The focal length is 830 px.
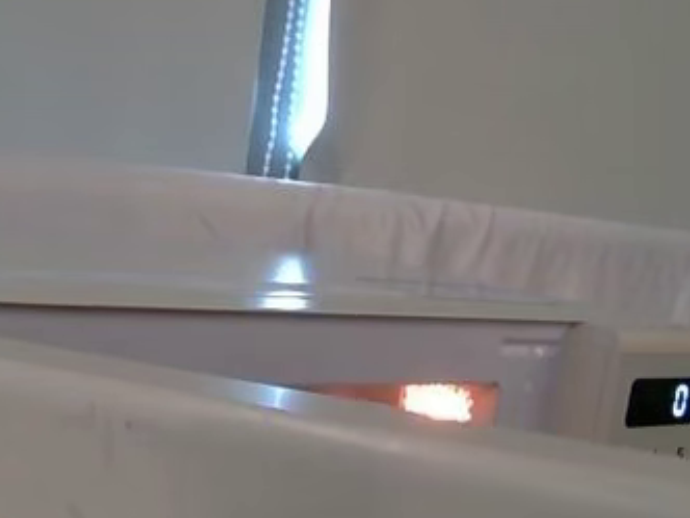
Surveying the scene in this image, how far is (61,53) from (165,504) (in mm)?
711

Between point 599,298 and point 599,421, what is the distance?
1.839 ft

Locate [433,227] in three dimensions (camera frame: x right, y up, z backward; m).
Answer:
(0.079, 0.028, -0.781)

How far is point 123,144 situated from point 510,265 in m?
0.409

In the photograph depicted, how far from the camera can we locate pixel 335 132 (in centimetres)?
95.4

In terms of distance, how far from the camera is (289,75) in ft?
3.030

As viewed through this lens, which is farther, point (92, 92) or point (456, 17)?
point (456, 17)

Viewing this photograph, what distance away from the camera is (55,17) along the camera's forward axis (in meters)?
0.781

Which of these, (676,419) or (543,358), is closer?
(543,358)

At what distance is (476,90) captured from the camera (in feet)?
3.479

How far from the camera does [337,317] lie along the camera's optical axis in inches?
12.21

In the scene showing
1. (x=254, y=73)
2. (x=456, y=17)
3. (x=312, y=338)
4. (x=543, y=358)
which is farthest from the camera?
(x=456, y=17)

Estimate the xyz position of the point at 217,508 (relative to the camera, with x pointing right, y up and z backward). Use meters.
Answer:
(-0.027, -0.053, -0.171)

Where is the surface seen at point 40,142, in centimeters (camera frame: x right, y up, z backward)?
(-30.0, 11.6, -78.9)

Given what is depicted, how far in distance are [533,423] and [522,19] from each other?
0.821 m

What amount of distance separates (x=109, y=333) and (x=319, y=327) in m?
0.079

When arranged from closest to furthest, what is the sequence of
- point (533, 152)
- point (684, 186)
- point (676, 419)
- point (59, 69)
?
point (676, 419) < point (59, 69) < point (533, 152) < point (684, 186)

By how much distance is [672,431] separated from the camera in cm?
42.3

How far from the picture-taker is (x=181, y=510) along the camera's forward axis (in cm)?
17.1

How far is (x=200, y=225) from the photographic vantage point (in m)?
0.637

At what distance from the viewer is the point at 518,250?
0.848m

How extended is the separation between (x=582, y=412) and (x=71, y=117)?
0.604 m

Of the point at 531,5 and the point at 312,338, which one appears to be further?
the point at 531,5
